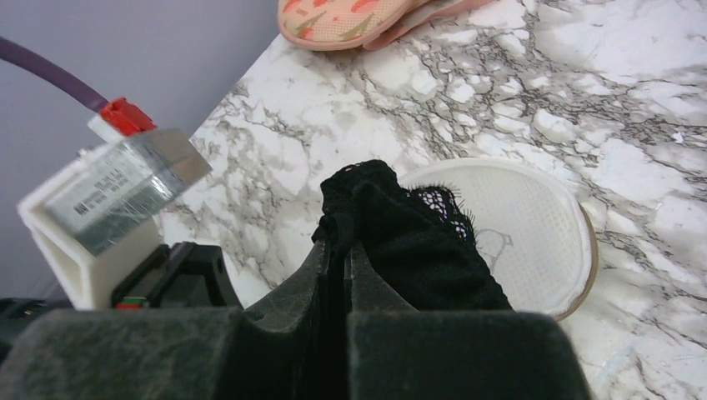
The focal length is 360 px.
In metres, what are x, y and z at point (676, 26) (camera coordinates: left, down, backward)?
(-0.264, -0.145, -0.295)

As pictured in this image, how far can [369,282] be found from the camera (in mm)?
96

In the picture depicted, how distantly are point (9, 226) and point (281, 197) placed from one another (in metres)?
0.365

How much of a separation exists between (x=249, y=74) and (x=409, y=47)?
23.0 cm

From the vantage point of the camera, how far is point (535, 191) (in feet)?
0.904

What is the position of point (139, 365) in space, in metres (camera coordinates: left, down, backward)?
(0.019, 0.014, -0.031)

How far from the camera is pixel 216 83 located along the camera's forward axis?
529 mm

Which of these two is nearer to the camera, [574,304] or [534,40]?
[574,304]

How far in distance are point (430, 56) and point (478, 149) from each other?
5.02 inches

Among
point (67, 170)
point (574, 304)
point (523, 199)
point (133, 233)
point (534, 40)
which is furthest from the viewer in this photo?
point (534, 40)

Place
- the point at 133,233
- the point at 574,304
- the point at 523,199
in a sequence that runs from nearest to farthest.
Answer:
the point at 133,233, the point at 574,304, the point at 523,199

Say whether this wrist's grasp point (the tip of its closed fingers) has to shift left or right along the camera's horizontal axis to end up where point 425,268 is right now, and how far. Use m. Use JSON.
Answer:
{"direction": "right", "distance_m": 0.034}

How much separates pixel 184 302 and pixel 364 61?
35.8 centimetres

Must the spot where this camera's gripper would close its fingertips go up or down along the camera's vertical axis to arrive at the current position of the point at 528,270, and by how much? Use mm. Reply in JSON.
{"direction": "down", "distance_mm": 29}

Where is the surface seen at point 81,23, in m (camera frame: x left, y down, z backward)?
(0.303, -0.197, -0.393)

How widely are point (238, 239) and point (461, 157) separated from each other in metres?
0.253

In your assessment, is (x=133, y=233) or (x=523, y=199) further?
(x=523, y=199)

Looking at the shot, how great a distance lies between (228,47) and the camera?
513 mm

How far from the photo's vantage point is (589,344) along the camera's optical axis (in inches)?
9.57

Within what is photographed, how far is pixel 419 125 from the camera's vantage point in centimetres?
36.0

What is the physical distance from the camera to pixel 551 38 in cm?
33.6

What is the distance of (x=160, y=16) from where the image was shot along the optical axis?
439 millimetres

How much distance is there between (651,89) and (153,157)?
354mm

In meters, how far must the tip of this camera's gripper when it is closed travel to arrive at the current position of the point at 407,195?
0.035

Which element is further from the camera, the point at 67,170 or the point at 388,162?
the point at 388,162

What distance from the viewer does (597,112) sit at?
11.63 inches

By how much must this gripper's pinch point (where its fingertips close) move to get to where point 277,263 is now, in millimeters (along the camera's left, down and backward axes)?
(74, 44, -220)
